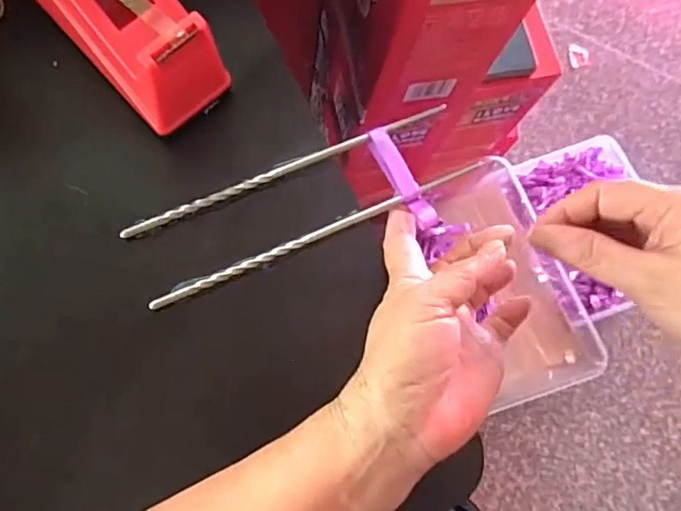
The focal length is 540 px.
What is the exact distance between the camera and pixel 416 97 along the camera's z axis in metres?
0.537

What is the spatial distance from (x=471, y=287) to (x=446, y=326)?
0.082 ft

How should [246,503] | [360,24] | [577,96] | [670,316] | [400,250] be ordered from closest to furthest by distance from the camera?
[246,503] < [670,316] < [400,250] < [360,24] < [577,96]

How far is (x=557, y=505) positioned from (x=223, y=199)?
1.005 meters

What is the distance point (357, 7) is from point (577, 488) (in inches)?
38.28

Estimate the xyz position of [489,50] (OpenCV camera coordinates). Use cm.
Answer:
(12.0, -17.3, 48.9)

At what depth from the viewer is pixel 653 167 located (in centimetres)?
129.8

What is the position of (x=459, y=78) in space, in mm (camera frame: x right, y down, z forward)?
(104, -161, 525)

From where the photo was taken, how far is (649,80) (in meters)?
1.380

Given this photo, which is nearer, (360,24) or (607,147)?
(360,24)

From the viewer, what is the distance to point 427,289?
28.2 cm

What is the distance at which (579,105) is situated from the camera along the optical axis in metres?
1.340

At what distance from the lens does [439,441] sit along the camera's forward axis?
0.894 ft

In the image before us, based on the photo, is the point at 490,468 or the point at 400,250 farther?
the point at 490,468

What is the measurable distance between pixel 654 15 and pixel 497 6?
50.47 inches

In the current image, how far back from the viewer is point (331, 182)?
1.164 feet

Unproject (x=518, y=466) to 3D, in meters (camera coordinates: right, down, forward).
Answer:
(0.322, 0.397, 1.081)

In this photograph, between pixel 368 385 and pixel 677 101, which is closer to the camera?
pixel 368 385

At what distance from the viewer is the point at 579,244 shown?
0.984 feet

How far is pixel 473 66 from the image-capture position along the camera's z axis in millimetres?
510

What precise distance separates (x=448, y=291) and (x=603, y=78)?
4.211ft

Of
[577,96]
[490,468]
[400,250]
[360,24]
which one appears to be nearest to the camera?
[400,250]

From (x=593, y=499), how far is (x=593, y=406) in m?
0.168
